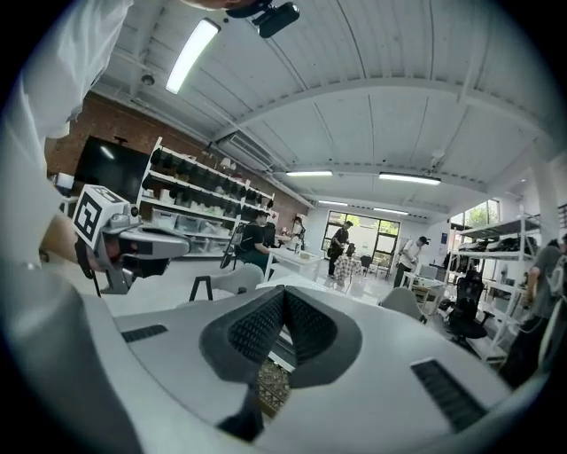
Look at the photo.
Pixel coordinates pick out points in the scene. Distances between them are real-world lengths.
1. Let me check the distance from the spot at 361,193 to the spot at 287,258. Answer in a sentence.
As the crow flies, the spot at 361,193 to the spot at 287,258 is 4.15 metres.
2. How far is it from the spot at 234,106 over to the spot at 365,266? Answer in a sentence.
A straight line from the spot at 234,106 to the spot at 365,266 would be 6.31 metres long.
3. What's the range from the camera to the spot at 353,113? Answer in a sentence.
The distance from the camera to the spot at 353,113 is 1.54 metres.
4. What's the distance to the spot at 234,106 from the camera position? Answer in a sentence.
From the viewpoint of this photo, the spot at 234,106 is 1.90 metres away.
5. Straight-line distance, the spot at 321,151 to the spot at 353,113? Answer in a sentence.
The spot at 321,151 and the spot at 353,113 sit about 1.28 metres from each other.
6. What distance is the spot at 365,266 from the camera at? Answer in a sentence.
The spot at 365,266 sits 4.74 metres from the camera.
